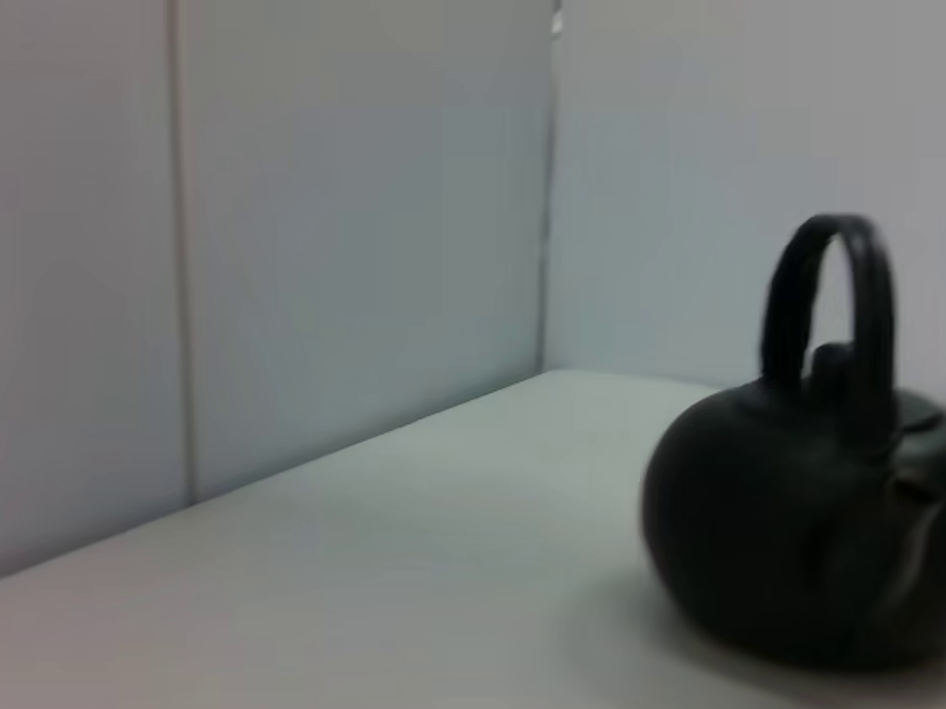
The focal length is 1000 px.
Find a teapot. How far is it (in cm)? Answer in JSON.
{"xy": [813, 533], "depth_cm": 32.2}
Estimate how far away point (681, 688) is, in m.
0.35
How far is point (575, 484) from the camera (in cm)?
56.0
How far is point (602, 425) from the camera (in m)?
0.69
